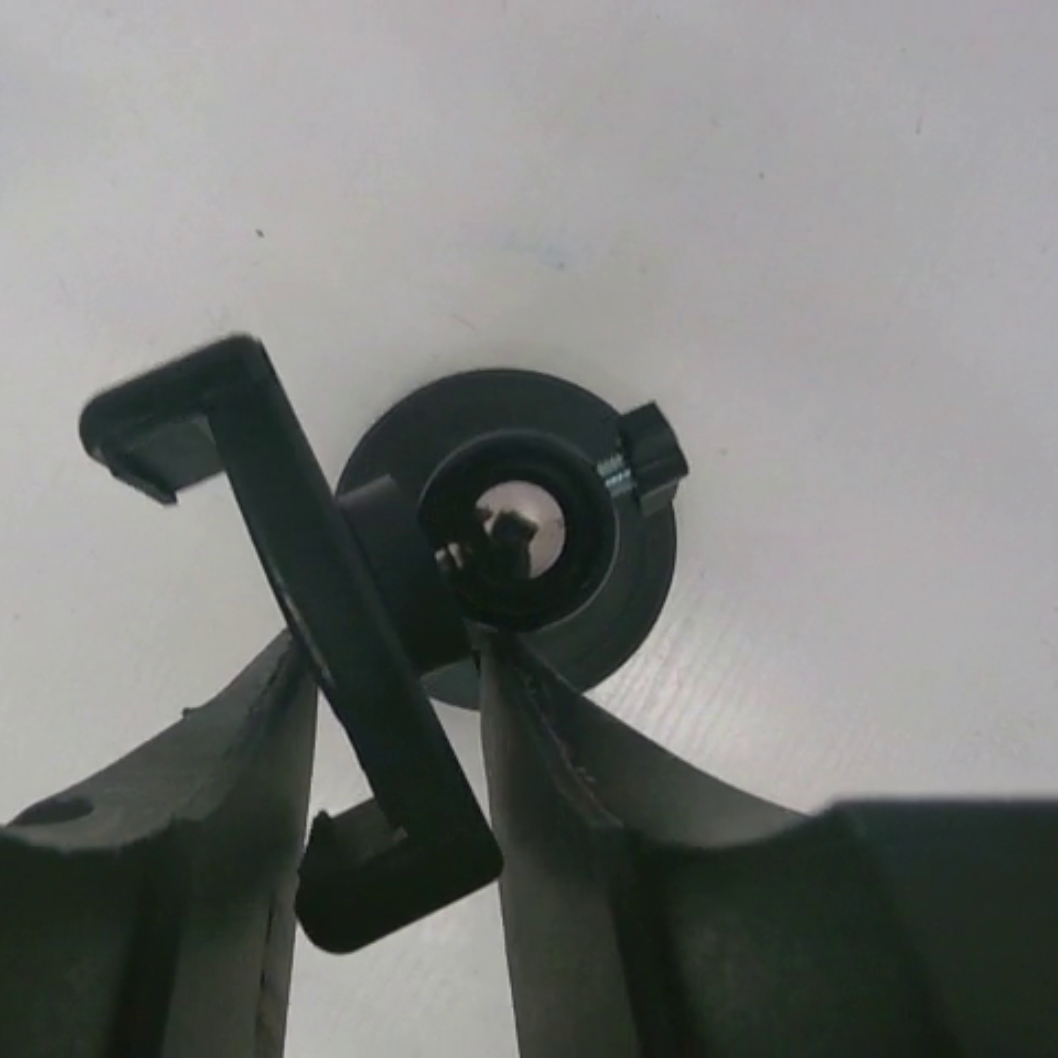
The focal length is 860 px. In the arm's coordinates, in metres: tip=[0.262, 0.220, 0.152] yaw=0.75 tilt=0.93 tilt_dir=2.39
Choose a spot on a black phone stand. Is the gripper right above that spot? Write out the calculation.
Black phone stand: at (545, 541)
Going straight down, the gripper lands at: (395, 641)
Gap right in the picture ≈ 0.024 m
Gap up in the picture ≈ 0.016 m
Picture right, in the arm's axes = (cos(yaw), sin(yaw)) = (cos(0.75), sin(0.75)) = (0.732, 0.682)
Picture up, in the arm's axes = (-sin(yaw), cos(yaw)) = (-0.682, 0.732)
Move = gap right × picture right + gap up × picture up = 0.024 × (0.732, 0.682) + 0.016 × (-0.682, 0.732) = (0.007, 0.028) m
New position = tip + move = (0.262, 0.220) + (0.007, 0.028) = (0.269, 0.248) m
Length of the move = √(0.007² + 0.028²) = 0.029 m
Lined up (within 0.02 m)? 0.029 ≥ 0.02, so no
